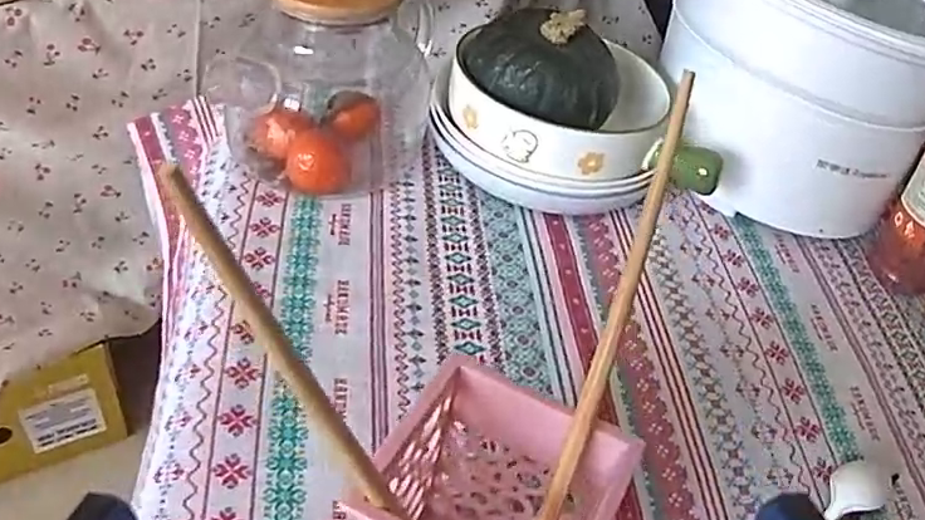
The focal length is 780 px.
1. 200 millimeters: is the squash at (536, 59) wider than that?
no
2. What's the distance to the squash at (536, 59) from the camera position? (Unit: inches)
17.8
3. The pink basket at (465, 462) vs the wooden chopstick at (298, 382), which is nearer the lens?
wooden chopstick
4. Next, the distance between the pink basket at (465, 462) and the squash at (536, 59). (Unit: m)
0.262
